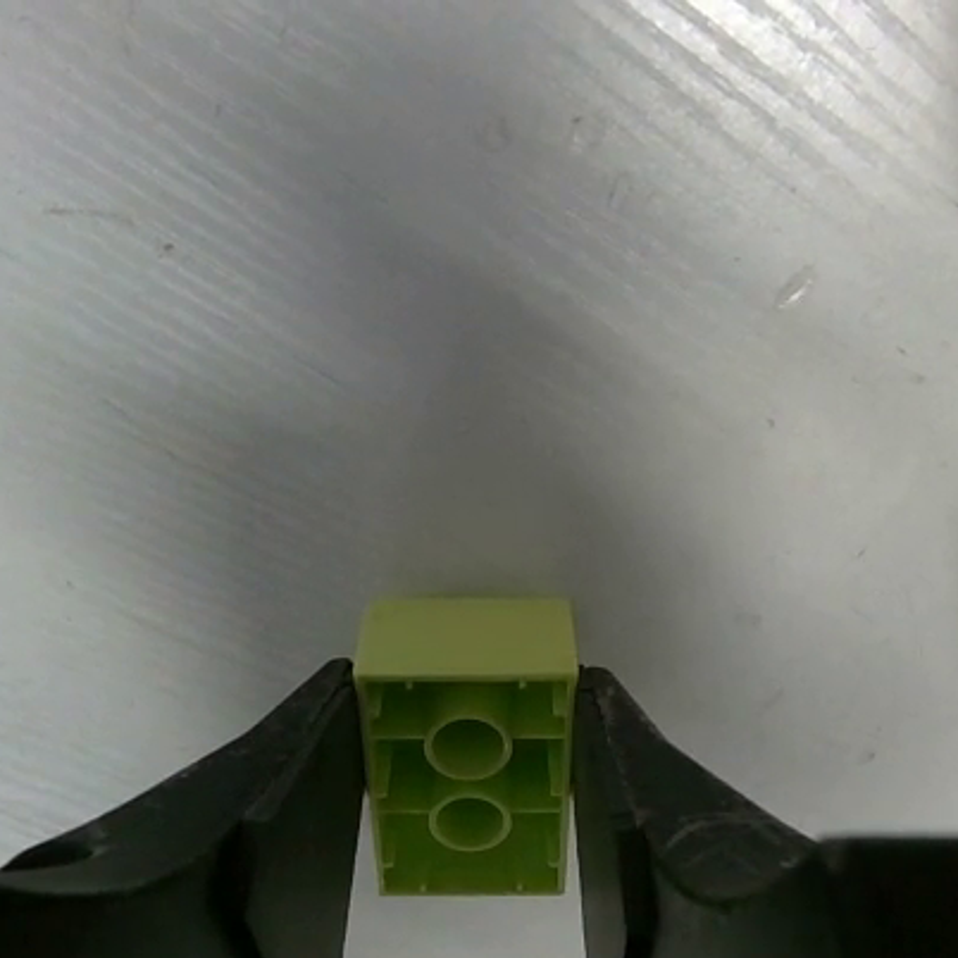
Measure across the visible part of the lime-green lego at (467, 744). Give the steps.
Actual size: about 4.9 cm
Edges: (467, 599), (467, 892)
Size in pixels = 892 - 599 = 293 px
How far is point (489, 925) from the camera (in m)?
0.196
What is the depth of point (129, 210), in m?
0.120
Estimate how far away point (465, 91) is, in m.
0.113
